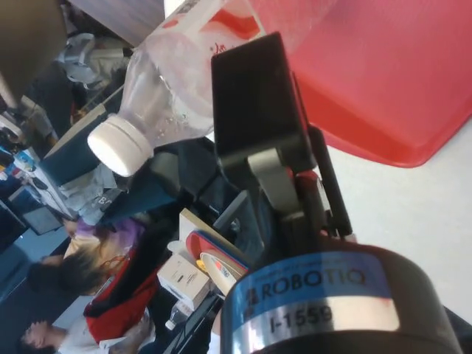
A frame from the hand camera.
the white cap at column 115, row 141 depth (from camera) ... 23.6 centimetres.
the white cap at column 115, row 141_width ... 3.0 centimetres.
